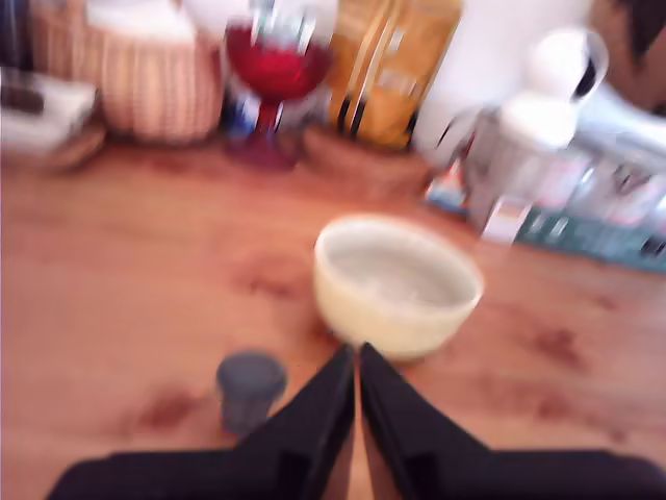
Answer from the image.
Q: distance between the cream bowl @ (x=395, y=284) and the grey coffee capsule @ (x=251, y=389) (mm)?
My estimate is 191 mm.
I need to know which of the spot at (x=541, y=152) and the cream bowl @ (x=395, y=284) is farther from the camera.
It's the spot at (x=541, y=152).
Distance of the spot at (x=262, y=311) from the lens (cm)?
Around 34.4 cm.
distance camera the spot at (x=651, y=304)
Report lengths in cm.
Roughly 52.1 cm from the viewpoint.
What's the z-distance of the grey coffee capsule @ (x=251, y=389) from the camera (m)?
0.222 m or so.
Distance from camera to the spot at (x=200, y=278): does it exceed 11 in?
Yes
